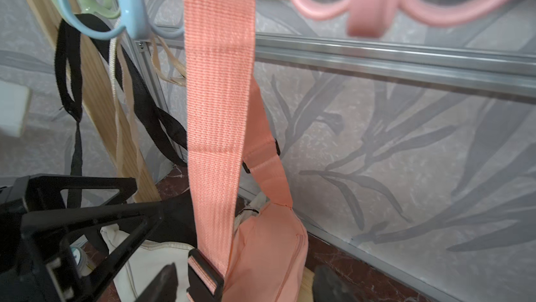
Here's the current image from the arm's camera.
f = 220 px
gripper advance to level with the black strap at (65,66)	20.5 centimeters
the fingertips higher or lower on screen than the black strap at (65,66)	lower
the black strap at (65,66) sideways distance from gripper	21.1 centimeters to the left
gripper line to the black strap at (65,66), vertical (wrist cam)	5.6 centimeters up
